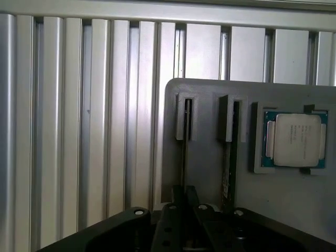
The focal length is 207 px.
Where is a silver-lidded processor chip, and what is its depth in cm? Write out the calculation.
Location: (294, 139)
Edge pixels: (297, 166), (300, 114)
Size in pixels = sqrt((300 - 297)^2 + (166 - 114)^2) = 52 px
Actual size ≈ 4.2 cm
Depth = focal length * actual size / size in pixels = 207 * 4.2 / 52 = 16.7 cm
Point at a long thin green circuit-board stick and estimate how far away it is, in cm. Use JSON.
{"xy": [185, 141], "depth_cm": 15.5}
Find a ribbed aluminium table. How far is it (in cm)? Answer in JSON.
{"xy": [79, 131], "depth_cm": 17.8}
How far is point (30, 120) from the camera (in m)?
0.175
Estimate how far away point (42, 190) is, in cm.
17.6
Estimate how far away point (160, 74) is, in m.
0.178
